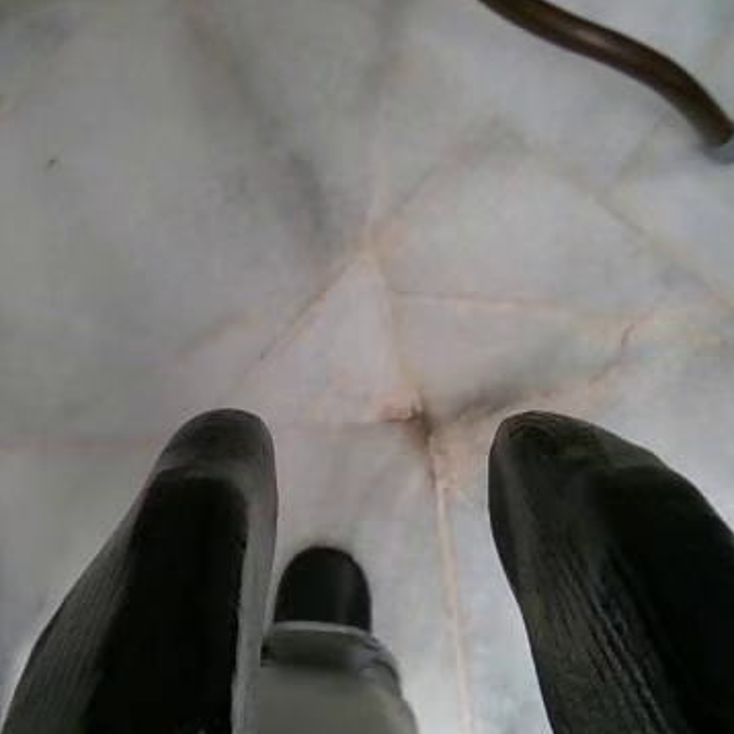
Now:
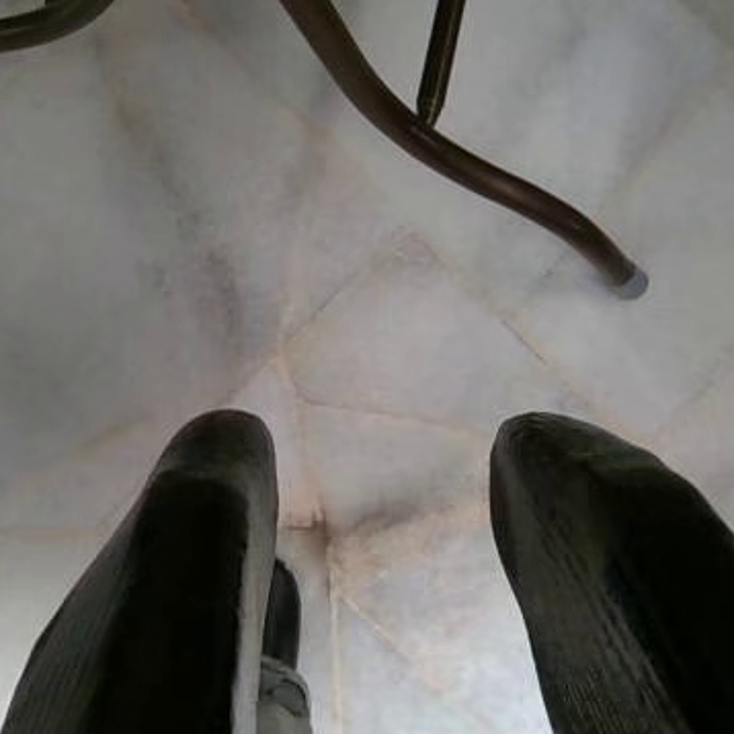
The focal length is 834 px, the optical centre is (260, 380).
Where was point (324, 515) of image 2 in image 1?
[424, 405]
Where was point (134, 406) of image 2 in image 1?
[225, 311]
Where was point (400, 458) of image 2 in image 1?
[499, 343]
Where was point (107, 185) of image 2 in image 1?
[186, 100]
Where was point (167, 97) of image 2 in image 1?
[239, 10]
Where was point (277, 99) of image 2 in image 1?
[348, 1]
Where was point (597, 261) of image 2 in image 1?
[694, 118]
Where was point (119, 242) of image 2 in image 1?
[202, 154]
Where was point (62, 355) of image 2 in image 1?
[152, 267]
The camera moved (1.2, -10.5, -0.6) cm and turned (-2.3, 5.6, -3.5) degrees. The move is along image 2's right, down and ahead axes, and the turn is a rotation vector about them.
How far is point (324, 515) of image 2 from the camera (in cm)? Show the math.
In image 1: (424, 405)
Lens distortion: small
Without the rotation = (424, 405) rotated by (2.3, -5.6, 3.5) degrees = (340, 379)
Shift in y = 379 − 515 = -136 px
Pixels from centre = 379 − 380 = -1 px
Depth = (focal length × move down − pixels from centre × move ahead) ÷ shift = (834 × (-10.5) − (-1) × (-0.6)) ÷ (-136) = (-8757 − 0.6) ÷ (-136) = -8757.6 ÷ (-136) = 64.4 cm
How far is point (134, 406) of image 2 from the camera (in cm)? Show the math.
In image 1: (225, 311)
Lens distortion: small
Without the rotation = (225, 311) rotated by (2.3, -5.6, 3.5) degrees = (148, 272)
Shift in y = 272 − 406 = -134 px
Pixels from centre = 272 − 380 = -108 px
Depth = (focal length × move down − pixels from centre × move ahead) ÷ shift = (834 × (-10.5) − (-108) × (-0.6)) ÷ (-134) = (-8757 − 64.8) ÷ (-134) = -8821.8 ÷ (-134) = 65.8 cm
